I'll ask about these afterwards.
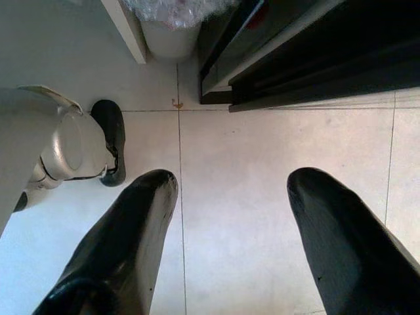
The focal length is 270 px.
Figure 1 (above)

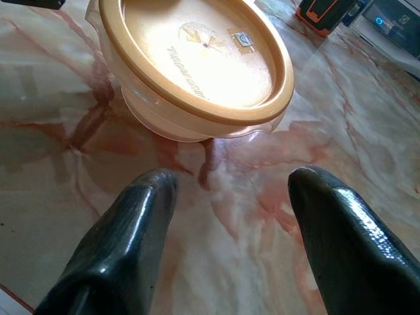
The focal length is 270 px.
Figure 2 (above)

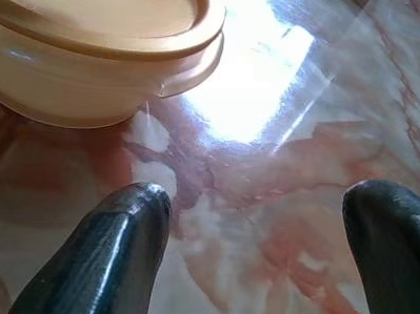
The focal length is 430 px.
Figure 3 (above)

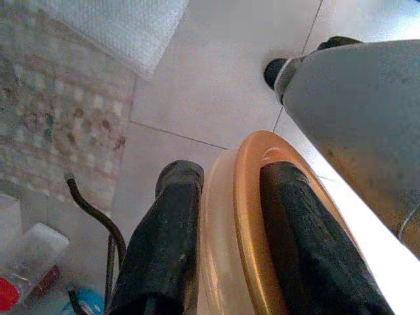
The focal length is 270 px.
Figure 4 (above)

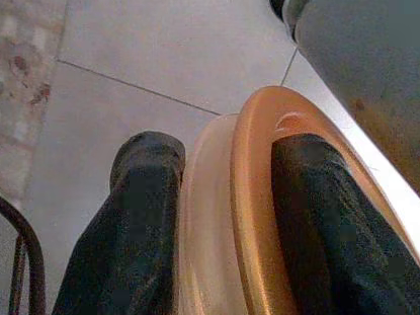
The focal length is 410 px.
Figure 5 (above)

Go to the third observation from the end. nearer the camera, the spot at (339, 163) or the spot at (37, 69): The spot at (37, 69).
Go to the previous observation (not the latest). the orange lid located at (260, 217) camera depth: 7.3 cm.
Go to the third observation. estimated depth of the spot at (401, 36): 44.6 cm.
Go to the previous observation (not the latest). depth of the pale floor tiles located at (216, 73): 55.2 cm.
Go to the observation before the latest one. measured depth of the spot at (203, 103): 58.1 cm.
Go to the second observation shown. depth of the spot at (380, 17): 74.3 cm.
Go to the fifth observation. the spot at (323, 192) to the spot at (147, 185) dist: 3.0 cm.
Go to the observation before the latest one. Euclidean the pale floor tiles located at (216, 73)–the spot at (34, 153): 51.4 cm.
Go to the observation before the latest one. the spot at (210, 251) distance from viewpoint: 7.1 cm.
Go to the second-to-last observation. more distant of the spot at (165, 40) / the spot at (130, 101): The spot at (130, 101).
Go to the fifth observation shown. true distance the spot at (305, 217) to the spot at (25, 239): 68.3 cm.
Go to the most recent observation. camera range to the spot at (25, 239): 66.3 cm.
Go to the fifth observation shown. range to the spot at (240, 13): 55.2 cm.
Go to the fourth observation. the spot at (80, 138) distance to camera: 64.4 cm.
